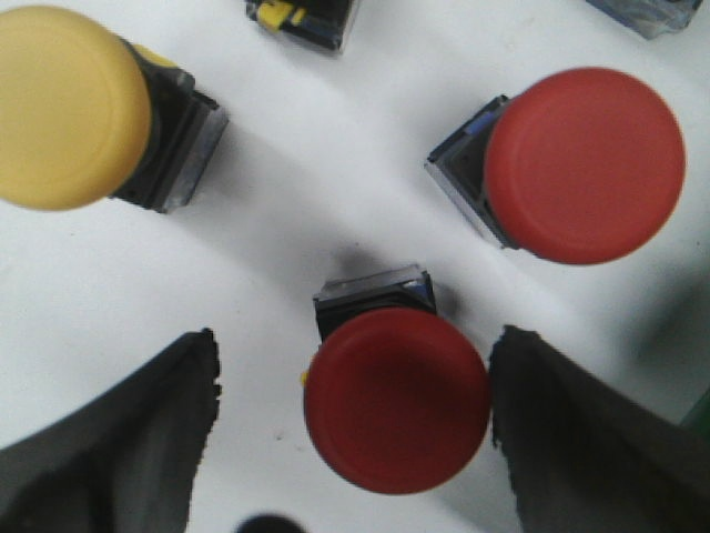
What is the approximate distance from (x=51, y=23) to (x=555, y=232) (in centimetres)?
10.2

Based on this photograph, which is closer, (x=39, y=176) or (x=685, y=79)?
(x=39, y=176)

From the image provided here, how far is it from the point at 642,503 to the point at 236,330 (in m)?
0.137

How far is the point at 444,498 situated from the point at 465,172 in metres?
0.118

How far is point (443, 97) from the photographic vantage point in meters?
0.177

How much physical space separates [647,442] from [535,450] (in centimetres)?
3.1

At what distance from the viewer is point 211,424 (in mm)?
126

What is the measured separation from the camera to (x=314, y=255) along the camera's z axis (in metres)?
0.181

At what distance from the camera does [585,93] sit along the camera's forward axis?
103 mm

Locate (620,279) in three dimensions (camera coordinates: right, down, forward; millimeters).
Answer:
(89, 13, 184)

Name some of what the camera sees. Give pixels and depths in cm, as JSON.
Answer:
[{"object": "yellow button", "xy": [67, 106], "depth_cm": 10.1}, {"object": "red button", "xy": [396, 398], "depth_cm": 10.8}]

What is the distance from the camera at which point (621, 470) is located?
7.4cm

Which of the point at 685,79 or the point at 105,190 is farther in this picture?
the point at 685,79

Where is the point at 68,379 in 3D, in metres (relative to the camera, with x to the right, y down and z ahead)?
(-0.096, 0.046, 0.184)

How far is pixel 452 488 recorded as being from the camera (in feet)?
0.624

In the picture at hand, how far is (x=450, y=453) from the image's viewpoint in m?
0.110

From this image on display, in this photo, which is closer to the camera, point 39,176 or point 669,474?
point 669,474

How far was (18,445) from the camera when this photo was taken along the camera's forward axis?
7.2 centimetres
